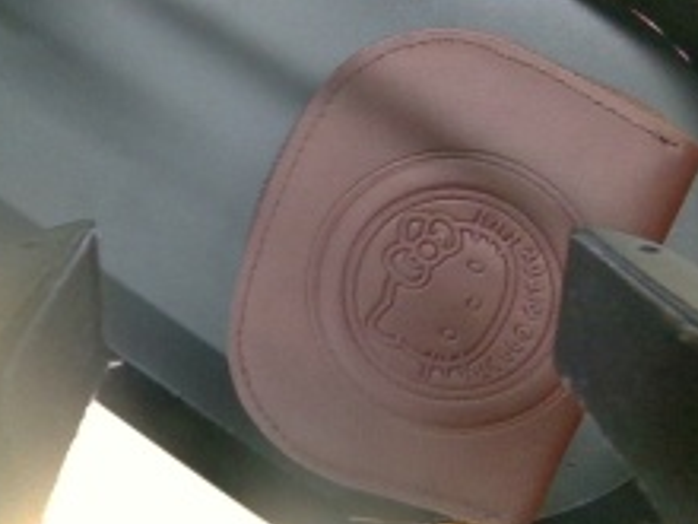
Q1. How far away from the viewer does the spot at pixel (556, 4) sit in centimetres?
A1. 17.6

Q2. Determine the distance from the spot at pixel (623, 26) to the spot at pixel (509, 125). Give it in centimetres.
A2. 4.8

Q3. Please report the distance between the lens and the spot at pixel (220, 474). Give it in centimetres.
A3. 18.4

